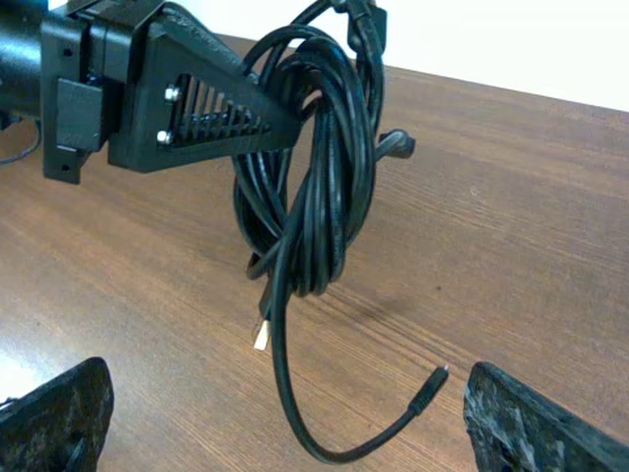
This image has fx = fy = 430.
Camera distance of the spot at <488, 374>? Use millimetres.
92 millimetres
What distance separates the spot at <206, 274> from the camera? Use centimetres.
51.2 centimetres
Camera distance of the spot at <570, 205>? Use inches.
19.4 inches
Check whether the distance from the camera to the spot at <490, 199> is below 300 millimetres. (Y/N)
N
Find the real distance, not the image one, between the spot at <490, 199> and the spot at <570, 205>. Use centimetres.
8.3 centimetres
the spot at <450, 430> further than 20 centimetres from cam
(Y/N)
Y
